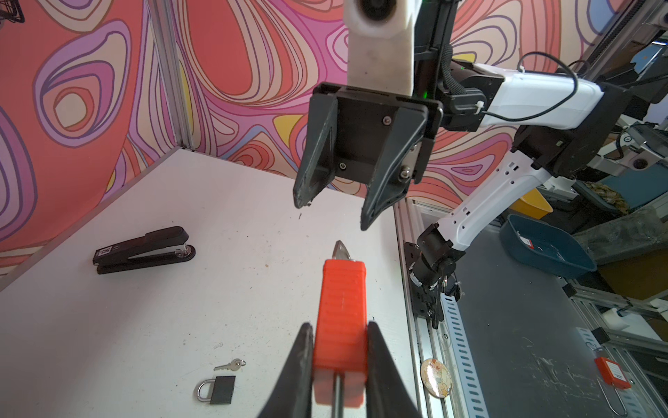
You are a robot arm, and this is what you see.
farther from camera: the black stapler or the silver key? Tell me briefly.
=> The black stapler is more distant.
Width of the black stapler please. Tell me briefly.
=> Roughly 60 mm.
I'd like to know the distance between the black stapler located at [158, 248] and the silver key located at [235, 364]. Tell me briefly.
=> I get 248 mm.
